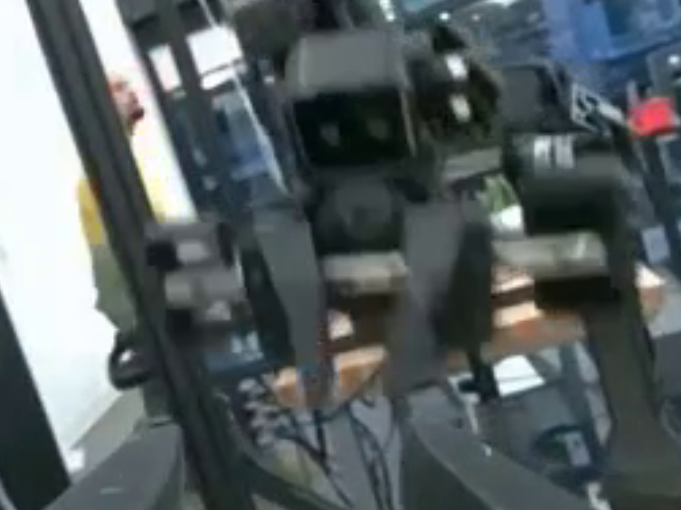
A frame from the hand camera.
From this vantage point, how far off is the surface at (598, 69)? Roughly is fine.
Its depth is about 4.90 m.
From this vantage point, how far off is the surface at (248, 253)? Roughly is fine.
Its depth is about 0.37 m.
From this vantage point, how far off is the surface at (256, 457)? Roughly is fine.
Its depth is about 0.78 m.
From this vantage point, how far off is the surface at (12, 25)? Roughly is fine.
Its depth is about 4.04 m.
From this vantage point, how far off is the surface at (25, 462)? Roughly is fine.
Its depth is about 3.22 m.
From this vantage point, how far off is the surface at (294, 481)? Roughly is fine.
Its depth is about 0.77 m.
